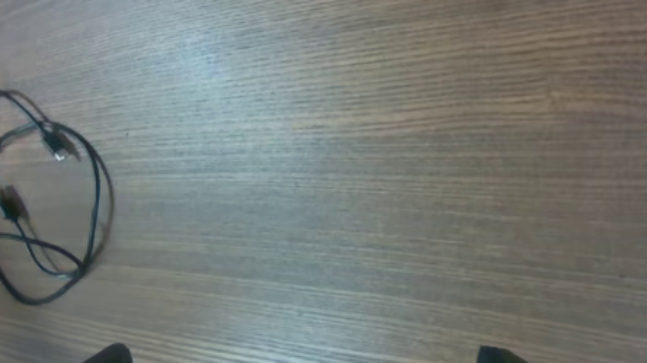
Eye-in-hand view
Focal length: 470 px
<question>Quick check: how far is pixel (64, 143) from pixel (48, 266)? Answer in meters. Number only.</question>
<answer>0.104</answer>
<question>I'm trying to figure out if pixel (48, 266) or pixel (515, 288) is closer to the camera. Which?</question>
<answer>pixel (515, 288)</answer>
<question>How far from the camera would you say pixel (420, 96) is? Answer in meters. Number only.</question>
<answer>0.224</answer>
<question>closer to camera: pixel (378, 45) or pixel (64, 143)?</question>
<answer>pixel (378, 45)</answer>
<question>What distance is pixel (308, 93) from the camera at? Answer in meters. Number only.</question>
<answer>0.248</answer>
